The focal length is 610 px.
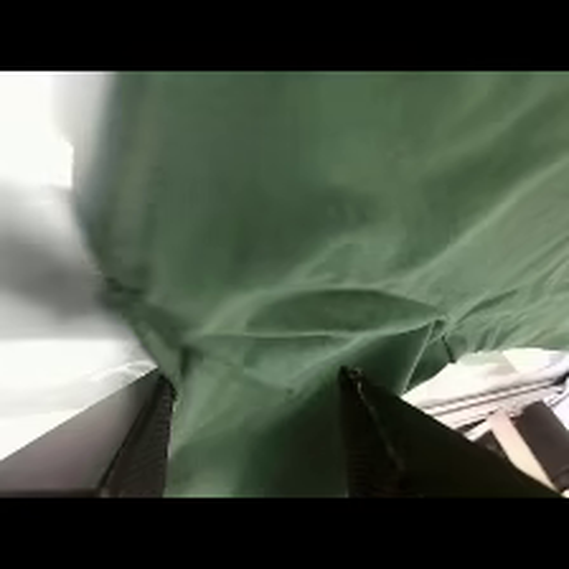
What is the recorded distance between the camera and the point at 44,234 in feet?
0.402

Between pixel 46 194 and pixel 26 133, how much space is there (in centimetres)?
1.5

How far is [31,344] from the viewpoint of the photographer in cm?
14.9

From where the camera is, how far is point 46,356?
0.156 meters

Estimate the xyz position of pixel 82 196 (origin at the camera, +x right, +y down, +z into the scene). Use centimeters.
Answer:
(-3.6, -1.9, 11.9)

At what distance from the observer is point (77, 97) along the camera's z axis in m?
0.102

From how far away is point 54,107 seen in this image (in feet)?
0.333

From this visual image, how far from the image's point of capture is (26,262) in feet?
0.415

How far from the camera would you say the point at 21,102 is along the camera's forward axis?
98 millimetres

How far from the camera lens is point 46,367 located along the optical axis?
0.524 feet

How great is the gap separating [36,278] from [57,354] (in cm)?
3.2

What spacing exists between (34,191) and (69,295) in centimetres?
3.4

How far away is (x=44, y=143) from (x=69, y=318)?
0.054 m

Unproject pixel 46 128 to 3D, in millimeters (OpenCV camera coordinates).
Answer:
(-37, -28, 104)

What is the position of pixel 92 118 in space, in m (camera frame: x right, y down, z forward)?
(-0.030, -0.031, 0.106)

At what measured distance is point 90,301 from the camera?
14.6 centimetres
